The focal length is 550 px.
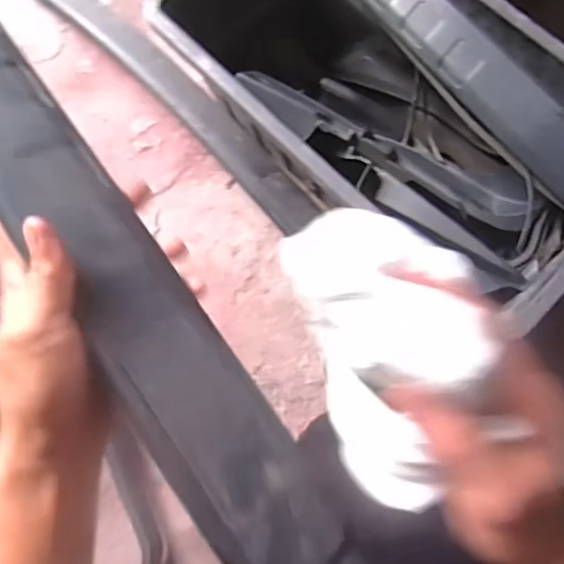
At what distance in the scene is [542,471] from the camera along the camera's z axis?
0.786ft

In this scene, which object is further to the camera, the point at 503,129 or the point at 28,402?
the point at 503,129

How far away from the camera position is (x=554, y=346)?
0.70 metres

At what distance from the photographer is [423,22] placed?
1.985 feet

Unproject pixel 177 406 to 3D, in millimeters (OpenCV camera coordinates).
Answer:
(-58, 69, 332)

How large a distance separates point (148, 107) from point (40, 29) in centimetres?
23.8

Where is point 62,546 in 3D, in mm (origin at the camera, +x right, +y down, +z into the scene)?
(-121, 146, 339)

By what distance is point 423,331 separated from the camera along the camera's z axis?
0.23 m

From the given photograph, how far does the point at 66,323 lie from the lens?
0.32 metres

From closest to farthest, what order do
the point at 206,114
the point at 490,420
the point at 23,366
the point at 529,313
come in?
1. the point at 490,420
2. the point at 23,366
3. the point at 529,313
4. the point at 206,114

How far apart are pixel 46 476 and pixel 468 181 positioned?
603 millimetres

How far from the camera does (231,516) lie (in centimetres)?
32.2

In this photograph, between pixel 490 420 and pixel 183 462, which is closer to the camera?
pixel 490 420

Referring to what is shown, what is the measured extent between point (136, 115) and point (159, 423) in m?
0.67

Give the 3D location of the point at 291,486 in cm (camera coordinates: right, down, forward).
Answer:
(0.7, 11.8, 33.7)

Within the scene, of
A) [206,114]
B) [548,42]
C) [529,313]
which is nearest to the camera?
[529,313]

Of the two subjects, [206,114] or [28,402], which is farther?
[206,114]

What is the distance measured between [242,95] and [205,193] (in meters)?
0.26

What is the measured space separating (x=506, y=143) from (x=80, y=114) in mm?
671

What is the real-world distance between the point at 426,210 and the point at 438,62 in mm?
172

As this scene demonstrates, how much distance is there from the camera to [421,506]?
28.4 centimetres

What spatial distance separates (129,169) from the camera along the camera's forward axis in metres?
0.88

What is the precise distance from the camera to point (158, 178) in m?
0.87
